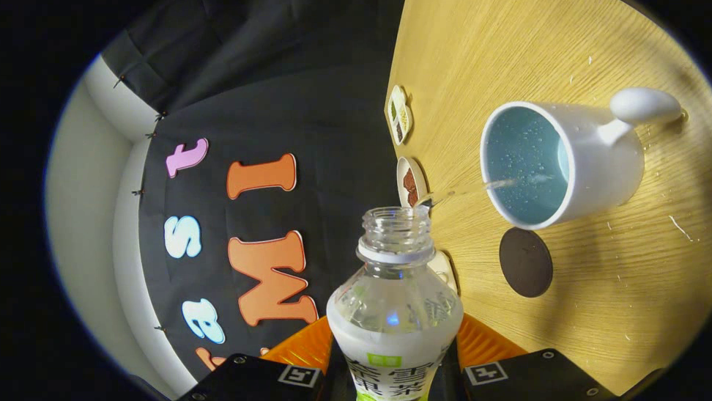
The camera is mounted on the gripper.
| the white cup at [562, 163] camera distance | 12 cm |
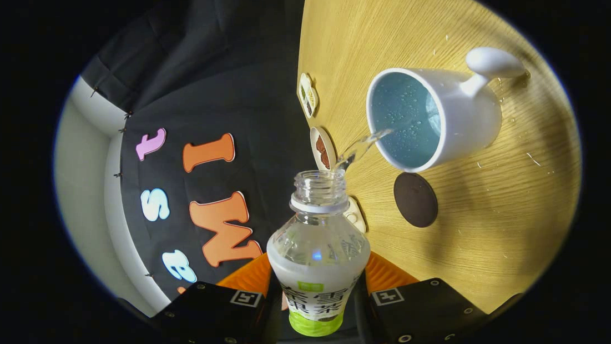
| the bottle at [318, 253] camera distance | 9 cm |
